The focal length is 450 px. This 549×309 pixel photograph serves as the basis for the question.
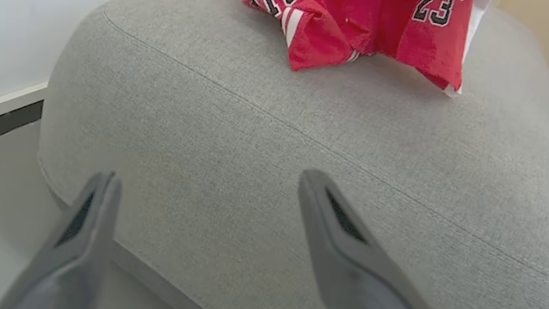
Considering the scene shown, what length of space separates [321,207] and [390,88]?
1.217 feet

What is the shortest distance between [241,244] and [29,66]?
0.498 metres

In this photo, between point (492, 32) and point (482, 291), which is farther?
point (492, 32)

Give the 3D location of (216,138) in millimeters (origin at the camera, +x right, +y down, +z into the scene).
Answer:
(-50, -14, 388)

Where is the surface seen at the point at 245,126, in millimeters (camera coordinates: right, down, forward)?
(-25, -24, 386)

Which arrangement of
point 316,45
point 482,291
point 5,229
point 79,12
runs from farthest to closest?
point 79,12 → point 5,229 → point 316,45 → point 482,291

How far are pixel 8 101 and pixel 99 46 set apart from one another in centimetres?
33.9

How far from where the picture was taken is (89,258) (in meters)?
0.081

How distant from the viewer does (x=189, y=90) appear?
39.5 cm

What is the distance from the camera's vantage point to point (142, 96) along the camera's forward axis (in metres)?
0.400

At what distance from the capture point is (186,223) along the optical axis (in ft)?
1.375

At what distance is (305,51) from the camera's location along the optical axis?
41.2 cm

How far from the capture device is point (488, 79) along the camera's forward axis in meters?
0.542

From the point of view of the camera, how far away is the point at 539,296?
361mm

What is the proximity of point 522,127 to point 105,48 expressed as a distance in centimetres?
41.6

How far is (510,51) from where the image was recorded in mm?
666

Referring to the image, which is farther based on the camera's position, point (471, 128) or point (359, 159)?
point (471, 128)
